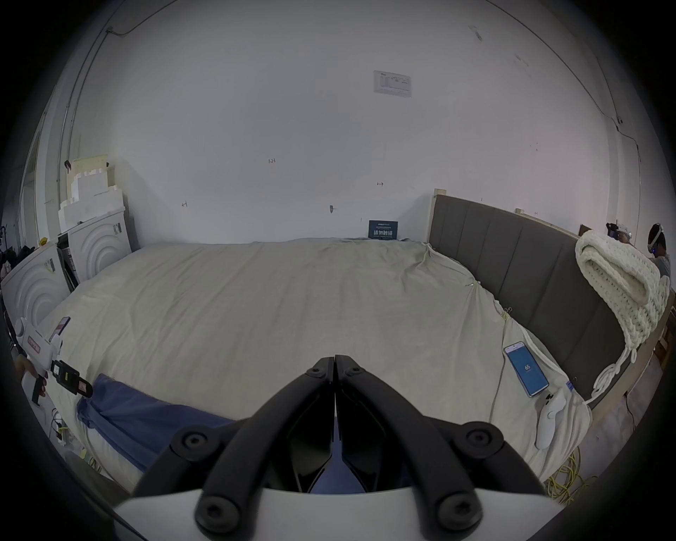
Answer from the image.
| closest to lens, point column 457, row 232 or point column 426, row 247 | point column 457, row 232 |
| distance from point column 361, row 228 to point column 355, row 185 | 0.25 metres |
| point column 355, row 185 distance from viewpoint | 1.05 metres |
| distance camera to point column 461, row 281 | 0.64 metres |
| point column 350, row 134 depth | 0.93 metres |
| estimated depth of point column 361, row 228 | 1.16 metres |
